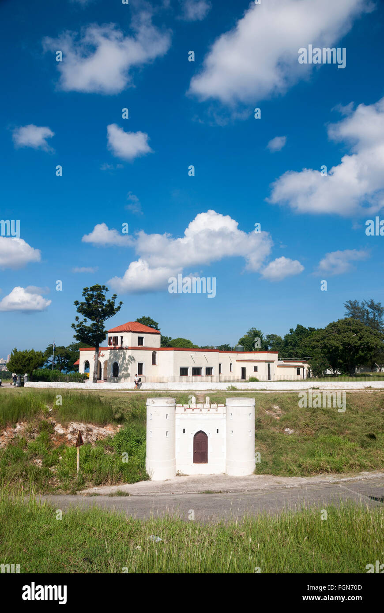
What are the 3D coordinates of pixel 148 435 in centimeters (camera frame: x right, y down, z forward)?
(-257, 761, 2214)

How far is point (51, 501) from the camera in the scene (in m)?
16.1

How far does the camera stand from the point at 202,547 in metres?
9.98

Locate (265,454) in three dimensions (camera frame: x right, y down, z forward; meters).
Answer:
(4.92, 9.89, 25.06)

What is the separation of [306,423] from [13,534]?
23333mm

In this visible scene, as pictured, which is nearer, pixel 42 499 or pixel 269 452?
pixel 42 499

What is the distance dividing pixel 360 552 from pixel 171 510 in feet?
27.4

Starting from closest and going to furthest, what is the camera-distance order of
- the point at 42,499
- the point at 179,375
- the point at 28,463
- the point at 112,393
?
the point at 42,499
the point at 28,463
the point at 112,393
the point at 179,375

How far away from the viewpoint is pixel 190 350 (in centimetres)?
5128

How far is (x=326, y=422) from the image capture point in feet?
94.9

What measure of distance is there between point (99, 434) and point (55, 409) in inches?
145

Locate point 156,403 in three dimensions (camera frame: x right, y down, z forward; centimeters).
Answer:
(-206, 569, 2197)

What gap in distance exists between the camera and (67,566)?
29.6ft

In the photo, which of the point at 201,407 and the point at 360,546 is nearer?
the point at 360,546

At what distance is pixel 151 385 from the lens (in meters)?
43.2

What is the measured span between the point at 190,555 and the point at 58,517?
496 centimetres

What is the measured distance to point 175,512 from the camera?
15.0 metres

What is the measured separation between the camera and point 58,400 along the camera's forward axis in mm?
27109

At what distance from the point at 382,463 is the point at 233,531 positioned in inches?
678

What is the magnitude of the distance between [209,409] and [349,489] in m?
8.62

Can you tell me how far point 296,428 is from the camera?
2842 cm
